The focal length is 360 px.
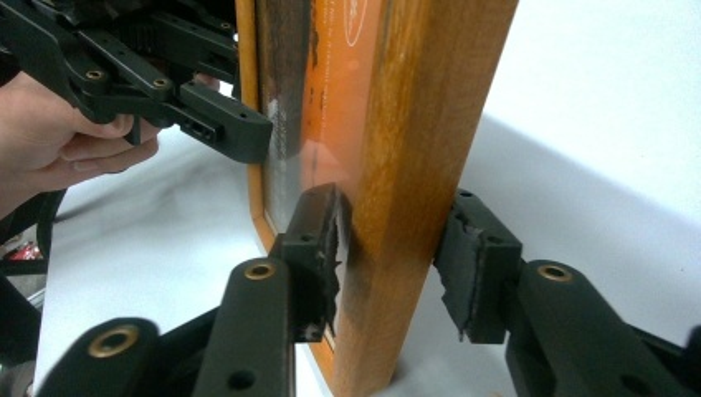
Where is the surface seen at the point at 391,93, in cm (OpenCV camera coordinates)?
(0.7, -1.9, 6.4)

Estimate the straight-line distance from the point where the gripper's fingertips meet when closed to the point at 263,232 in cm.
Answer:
11.4

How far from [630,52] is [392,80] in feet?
0.783

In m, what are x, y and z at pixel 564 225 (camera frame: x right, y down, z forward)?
(0.098, 0.013, 0.163)

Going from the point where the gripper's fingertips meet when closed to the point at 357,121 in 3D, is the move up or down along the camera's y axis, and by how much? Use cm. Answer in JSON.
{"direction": "up", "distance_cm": 2.4}

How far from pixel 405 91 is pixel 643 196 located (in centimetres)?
15.8

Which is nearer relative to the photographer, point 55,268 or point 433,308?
point 433,308

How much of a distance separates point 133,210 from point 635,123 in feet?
1.097

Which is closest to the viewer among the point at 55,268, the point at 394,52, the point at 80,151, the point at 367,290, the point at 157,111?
the point at 394,52

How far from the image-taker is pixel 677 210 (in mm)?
152

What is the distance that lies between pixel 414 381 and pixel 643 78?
209 millimetres

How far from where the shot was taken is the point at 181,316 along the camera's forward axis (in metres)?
0.198

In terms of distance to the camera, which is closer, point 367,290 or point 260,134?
point 367,290

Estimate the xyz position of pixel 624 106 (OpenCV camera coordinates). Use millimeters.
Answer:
(150, -50, 195)

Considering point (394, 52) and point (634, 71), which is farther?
point (634, 71)

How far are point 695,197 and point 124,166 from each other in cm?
29.9

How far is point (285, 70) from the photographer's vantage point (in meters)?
0.137

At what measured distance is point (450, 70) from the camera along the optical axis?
0.062 m

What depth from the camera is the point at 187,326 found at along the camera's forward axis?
0.217ft

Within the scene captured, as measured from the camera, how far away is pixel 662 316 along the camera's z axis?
5.11 inches

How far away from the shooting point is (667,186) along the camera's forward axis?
16.0 cm

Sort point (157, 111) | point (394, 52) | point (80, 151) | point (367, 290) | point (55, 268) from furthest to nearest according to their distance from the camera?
point (55, 268) > point (80, 151) > point (157, 111) > point (367, 290) > point (394, 52)

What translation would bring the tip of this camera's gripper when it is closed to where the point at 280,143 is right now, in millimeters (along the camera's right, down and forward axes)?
(-41, -32, 54)

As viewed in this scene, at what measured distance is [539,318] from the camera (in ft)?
0.200

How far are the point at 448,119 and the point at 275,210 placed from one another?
0.141 m

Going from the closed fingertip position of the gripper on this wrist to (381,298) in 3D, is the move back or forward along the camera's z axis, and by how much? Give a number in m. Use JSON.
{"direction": "back", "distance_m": 0.023}

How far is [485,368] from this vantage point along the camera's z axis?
5.39 inches
